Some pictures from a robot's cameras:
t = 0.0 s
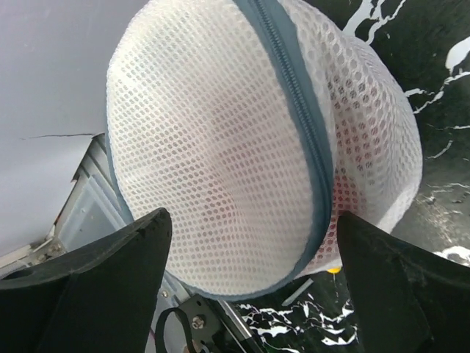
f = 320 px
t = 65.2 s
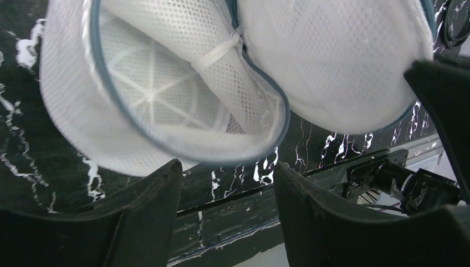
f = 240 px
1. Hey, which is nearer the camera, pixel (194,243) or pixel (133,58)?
Pixel (133,58).
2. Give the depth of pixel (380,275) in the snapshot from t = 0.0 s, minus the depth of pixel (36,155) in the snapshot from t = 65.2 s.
-4.2 inches.
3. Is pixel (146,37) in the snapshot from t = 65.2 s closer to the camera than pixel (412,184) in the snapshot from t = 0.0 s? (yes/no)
No.
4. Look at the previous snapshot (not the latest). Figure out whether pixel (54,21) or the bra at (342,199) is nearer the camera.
The bra at (342,199).
